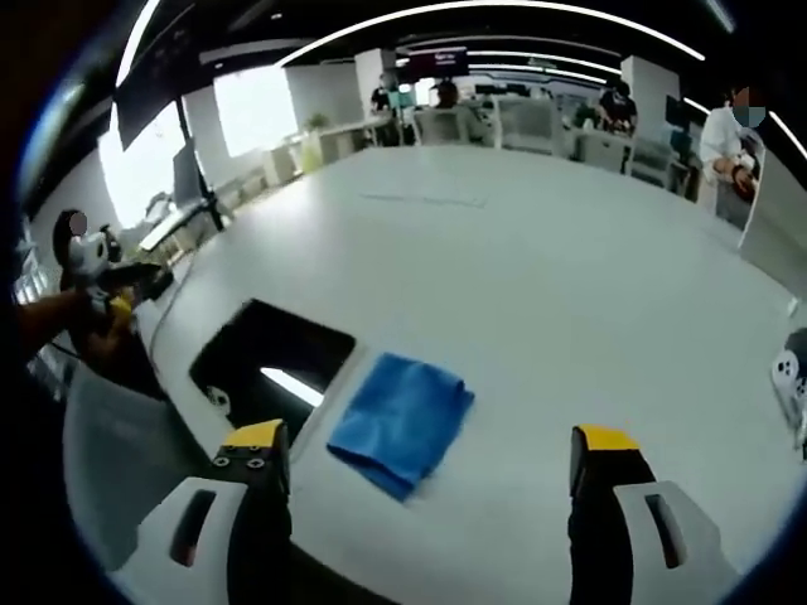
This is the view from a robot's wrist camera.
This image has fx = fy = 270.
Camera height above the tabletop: 0.22 m
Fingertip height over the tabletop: 0.09 m
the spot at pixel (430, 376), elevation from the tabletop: 0.02 m
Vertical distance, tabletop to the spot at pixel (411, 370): 0.02 m
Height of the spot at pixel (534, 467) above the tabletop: 0.00 m
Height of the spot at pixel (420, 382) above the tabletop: 0.02 m
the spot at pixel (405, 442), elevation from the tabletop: 0.02 m
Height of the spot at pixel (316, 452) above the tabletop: 0.00 m
